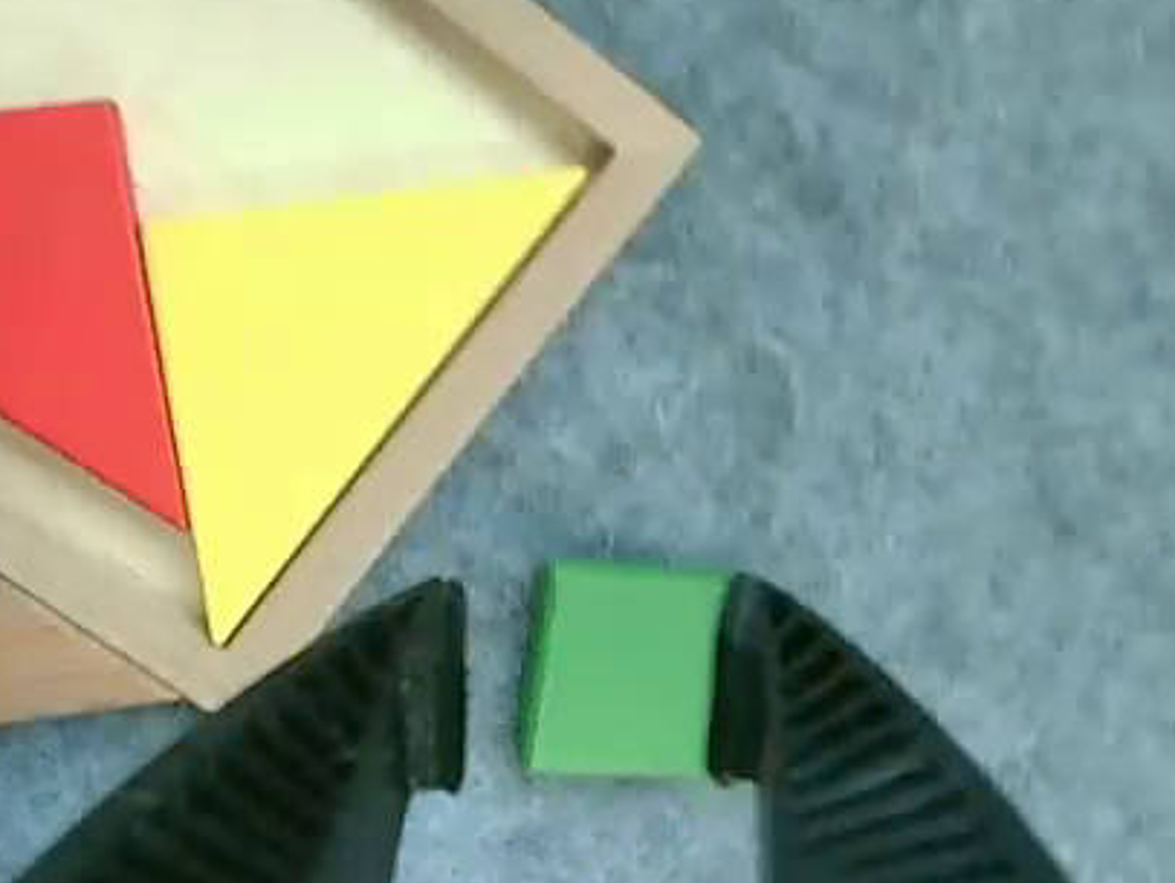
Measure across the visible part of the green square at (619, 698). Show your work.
Real size: about 3.6 cm
Opposite edges: (611, 778), (634, 562)
Apparent size = sqrt((634 - 611)^2 + (778 - 562)^2) = 217 px
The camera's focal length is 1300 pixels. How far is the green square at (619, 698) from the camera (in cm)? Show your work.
Depth = focal length * real size / apparent size = 1300 * 3.6 / 217 = 21.6 cm
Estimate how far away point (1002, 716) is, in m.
0.230
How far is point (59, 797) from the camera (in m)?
0.218
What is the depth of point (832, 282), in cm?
21.8
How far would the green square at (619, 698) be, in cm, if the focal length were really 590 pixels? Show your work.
Depth = focal length * real size / apparent size = 590 * 3.6 / 217 = 9.8 cm
